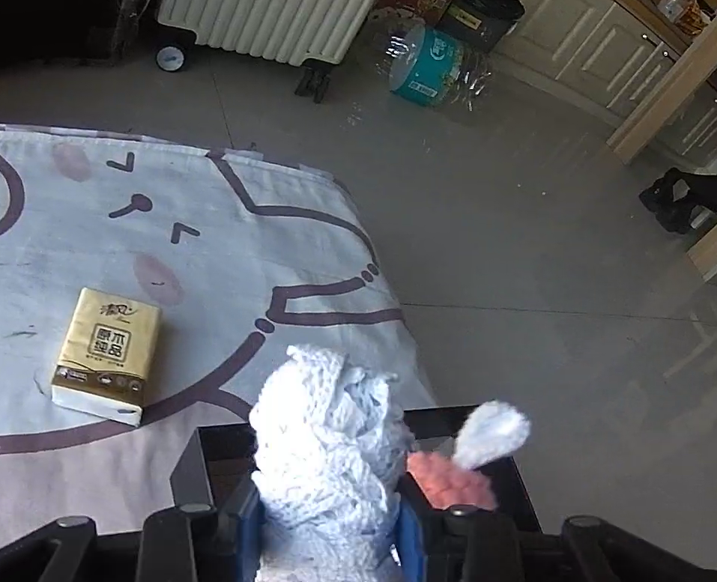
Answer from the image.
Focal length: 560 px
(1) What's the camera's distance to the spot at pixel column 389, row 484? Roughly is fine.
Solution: I'd say 0.12 meters.
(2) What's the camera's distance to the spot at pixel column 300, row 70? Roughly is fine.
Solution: I'd say 1.06 meters.
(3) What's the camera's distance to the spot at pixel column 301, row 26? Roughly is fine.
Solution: I'd say 0.89 meters.
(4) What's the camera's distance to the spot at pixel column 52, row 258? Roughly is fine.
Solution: I'd say 0.35 meters.
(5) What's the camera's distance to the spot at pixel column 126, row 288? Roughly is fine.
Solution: I'd say 0.36 meters.
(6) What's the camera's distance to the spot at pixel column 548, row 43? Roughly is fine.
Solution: I'd say 1.67 meters.
